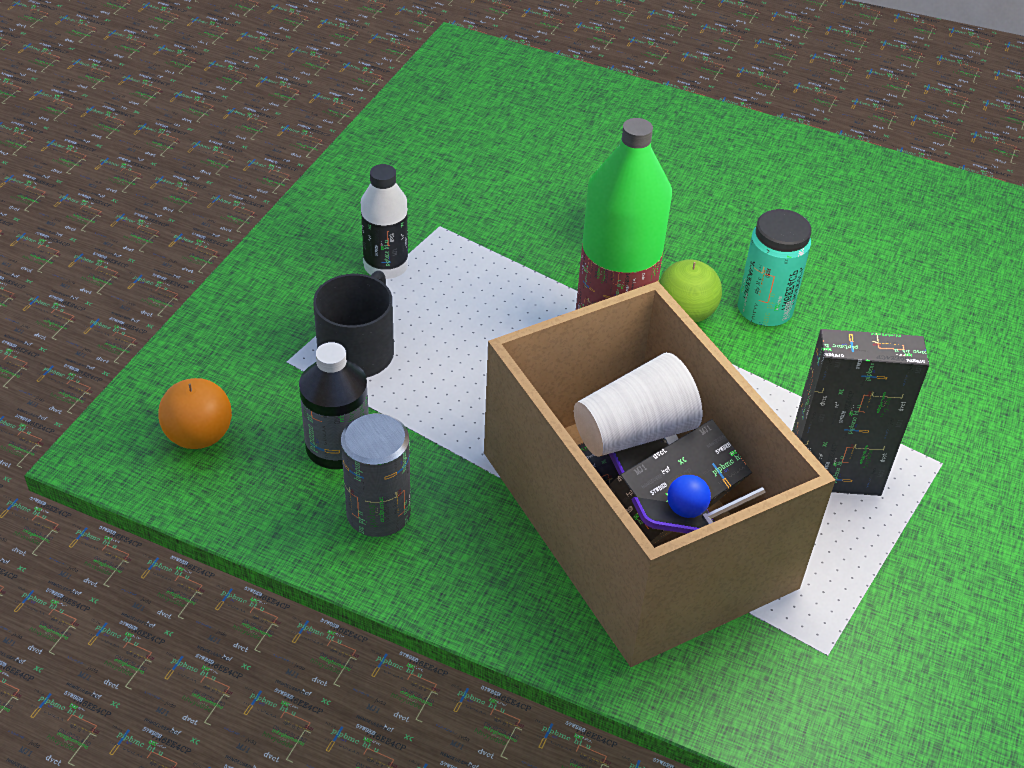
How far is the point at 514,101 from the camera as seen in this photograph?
1.945m

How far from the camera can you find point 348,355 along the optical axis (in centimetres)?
153.1

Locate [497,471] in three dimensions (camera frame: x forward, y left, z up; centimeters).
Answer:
(146.9, 1.5, -9.3)

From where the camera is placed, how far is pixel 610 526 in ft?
4.082

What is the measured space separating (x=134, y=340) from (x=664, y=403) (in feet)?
6.079

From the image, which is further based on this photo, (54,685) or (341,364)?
(54,685)

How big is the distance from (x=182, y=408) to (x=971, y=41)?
306.9 centimetres

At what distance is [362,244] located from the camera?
1720mm

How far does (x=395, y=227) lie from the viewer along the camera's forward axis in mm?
1623

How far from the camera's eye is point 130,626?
242.3 cm

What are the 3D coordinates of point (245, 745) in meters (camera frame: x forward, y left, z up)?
(2.273, 0.438, -0.595)

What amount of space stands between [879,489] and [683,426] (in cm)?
26.6

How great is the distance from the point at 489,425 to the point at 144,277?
1805 millimetres

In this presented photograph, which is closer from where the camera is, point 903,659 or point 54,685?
point 903,659

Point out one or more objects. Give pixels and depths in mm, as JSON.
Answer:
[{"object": "cup", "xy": [640, 407], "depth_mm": 1312}]

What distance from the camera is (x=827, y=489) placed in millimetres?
1265

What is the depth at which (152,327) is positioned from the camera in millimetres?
2939

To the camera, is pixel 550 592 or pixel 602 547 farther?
pixel 550 592
